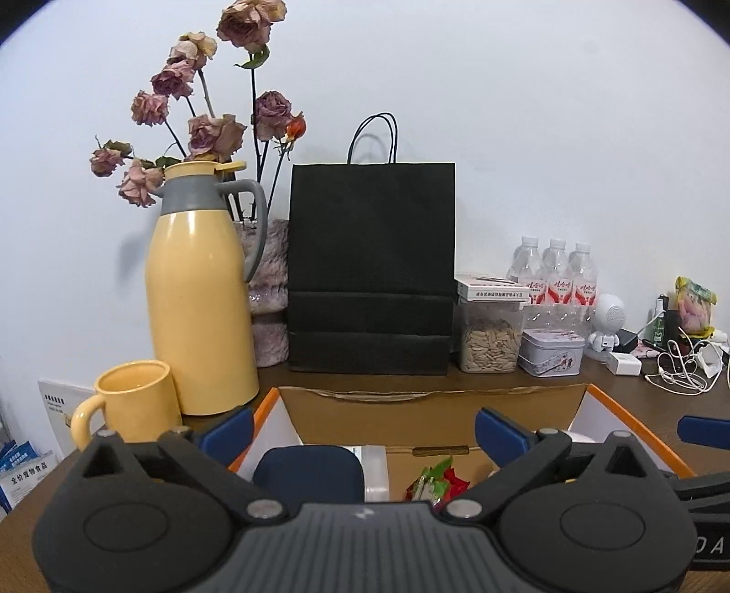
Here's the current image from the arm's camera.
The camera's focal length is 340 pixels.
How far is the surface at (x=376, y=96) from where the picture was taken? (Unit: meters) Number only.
0.515
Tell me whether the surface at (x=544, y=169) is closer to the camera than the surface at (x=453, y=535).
no
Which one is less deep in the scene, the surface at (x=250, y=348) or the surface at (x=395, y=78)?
surface at (x=250, y=348)
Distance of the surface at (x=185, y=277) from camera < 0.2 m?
no
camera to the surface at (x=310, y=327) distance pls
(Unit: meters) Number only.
0.520
